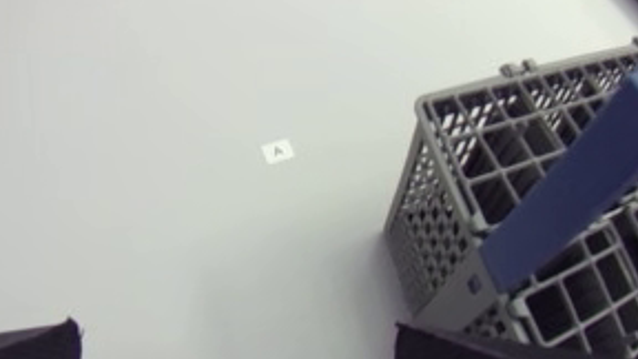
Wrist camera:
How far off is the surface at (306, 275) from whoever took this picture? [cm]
28.2 cm
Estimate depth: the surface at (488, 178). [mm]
183 mm
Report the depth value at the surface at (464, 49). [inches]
15.0 in
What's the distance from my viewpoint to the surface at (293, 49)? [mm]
371 mm
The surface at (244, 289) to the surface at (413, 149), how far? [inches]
4.9 in
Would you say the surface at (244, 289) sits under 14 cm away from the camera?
no
